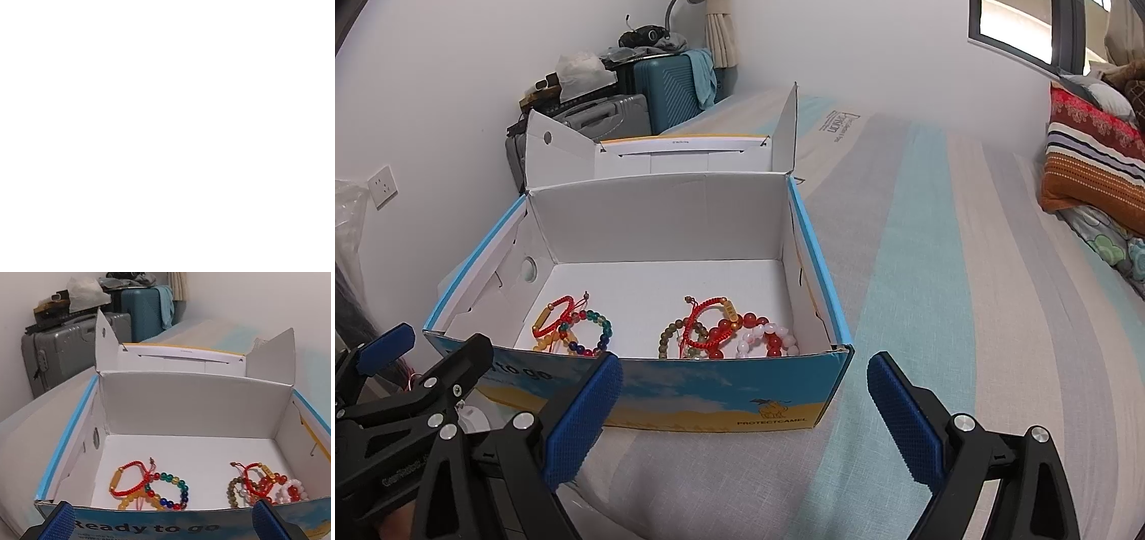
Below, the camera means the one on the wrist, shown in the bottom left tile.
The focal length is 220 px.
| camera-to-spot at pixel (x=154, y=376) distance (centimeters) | 33.6 |
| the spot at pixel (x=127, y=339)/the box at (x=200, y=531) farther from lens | spot at pixel (x=127, y=339) |
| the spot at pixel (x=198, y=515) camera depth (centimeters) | 14.4 |
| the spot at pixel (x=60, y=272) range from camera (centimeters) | 80.0 |
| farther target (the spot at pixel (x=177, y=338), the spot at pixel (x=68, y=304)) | spot at pixel (x=177, y=338) |
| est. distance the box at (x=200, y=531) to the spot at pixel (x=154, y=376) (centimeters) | 23.6 |
